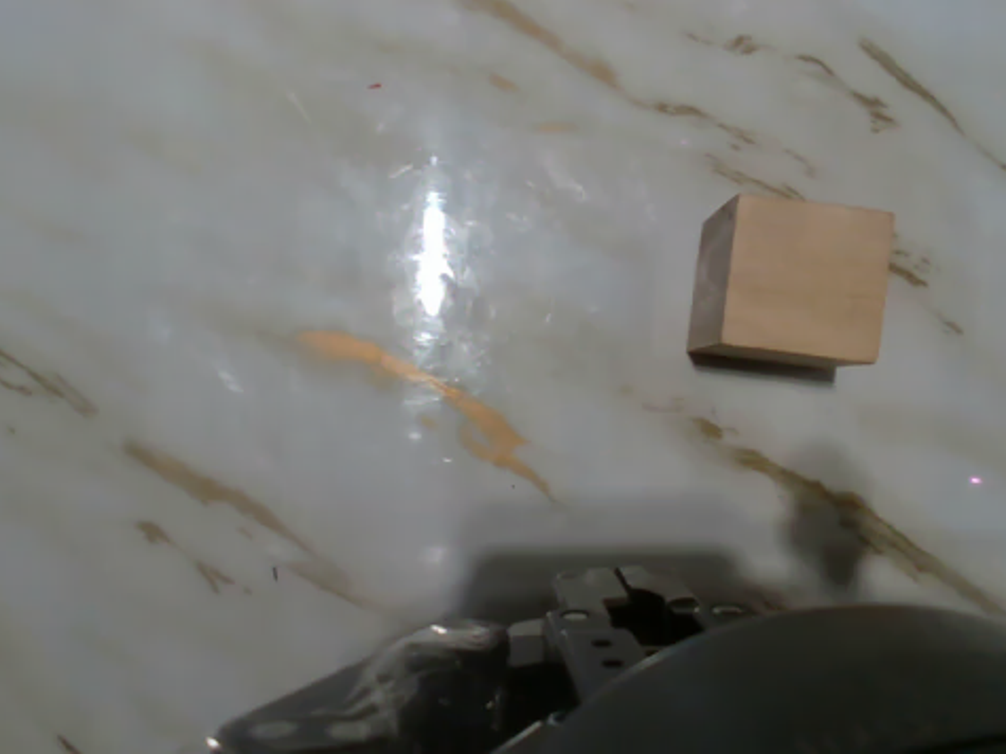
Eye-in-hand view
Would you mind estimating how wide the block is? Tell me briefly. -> The block: about 6.2 centimeters.
